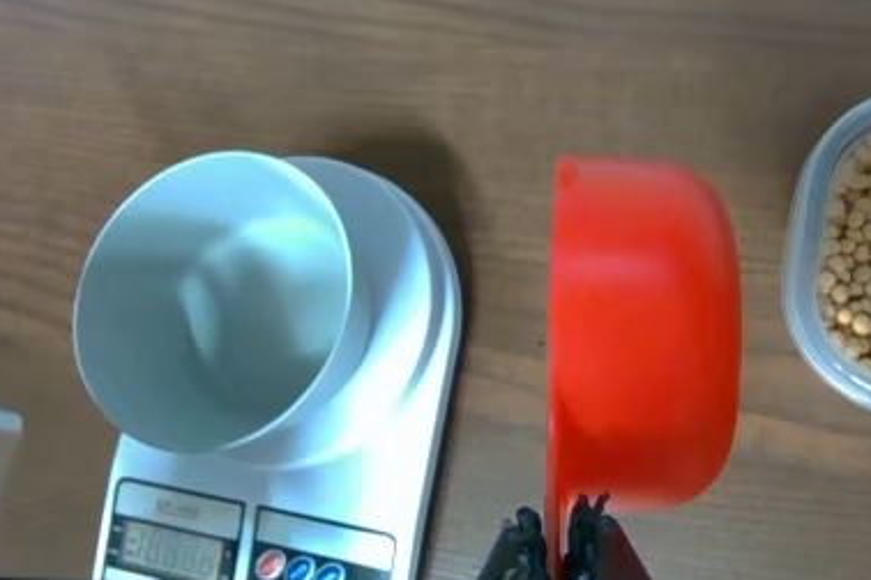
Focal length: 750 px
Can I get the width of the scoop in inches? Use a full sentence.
For the scoop, the width is 1.1 in.
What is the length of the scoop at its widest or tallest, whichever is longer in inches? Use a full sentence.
The longest side of the scoop is approximately 2.1 in.
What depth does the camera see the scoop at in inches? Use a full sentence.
The camera is separated from the scoop by 4.1 in.
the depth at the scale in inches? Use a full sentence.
The distance between the lens and the scale is 12.9 in.
